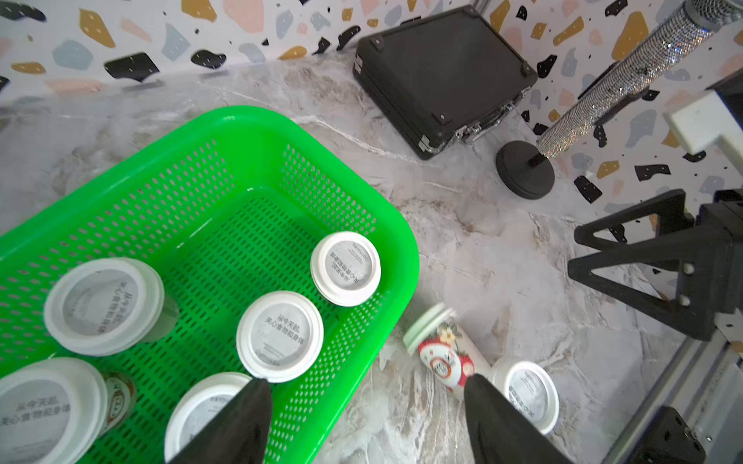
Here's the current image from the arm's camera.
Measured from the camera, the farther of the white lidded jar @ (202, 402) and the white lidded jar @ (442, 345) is the white lidded jar @ (442, 345).
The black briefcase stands 6.5 centimetres high.
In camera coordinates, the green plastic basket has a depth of 32.7 centimetres.
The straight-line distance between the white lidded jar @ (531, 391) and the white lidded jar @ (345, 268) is 22.8 centimetres.
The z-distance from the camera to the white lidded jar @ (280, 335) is 22.8 centimetres.
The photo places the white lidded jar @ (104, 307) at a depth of 20.5 centimetres.
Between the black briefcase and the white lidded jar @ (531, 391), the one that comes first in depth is the white lidded jar.
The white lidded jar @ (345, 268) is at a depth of 26.2 centimetres.
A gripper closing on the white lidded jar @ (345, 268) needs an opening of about 6.8 centimetres.
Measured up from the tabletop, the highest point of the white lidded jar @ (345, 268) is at 8.8 centimetres.
